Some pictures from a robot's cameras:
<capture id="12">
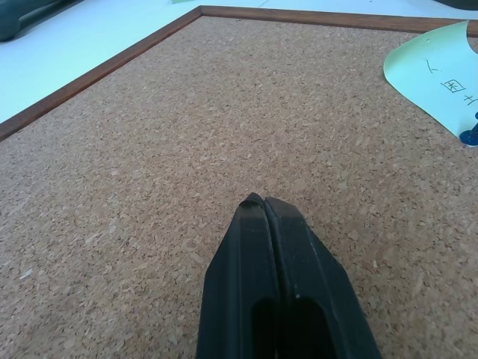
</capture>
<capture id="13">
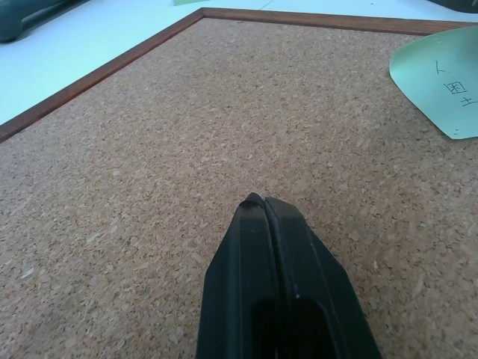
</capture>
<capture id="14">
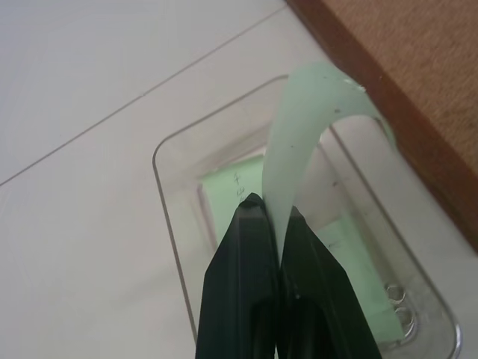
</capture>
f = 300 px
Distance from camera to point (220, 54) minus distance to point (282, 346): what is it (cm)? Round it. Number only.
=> 21
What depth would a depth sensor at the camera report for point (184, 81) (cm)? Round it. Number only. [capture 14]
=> 27
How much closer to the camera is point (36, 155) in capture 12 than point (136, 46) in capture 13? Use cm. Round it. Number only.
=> 8
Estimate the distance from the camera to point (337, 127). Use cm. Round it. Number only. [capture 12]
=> 13
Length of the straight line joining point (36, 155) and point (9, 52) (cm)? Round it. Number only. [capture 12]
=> 26
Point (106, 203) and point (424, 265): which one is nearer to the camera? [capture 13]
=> point (424, 265)
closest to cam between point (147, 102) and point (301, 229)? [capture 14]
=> point (301, 229)
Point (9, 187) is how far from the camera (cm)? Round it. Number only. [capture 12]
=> 15
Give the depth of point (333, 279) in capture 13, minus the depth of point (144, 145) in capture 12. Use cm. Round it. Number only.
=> -8
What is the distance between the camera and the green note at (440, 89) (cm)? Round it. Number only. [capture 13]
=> 14
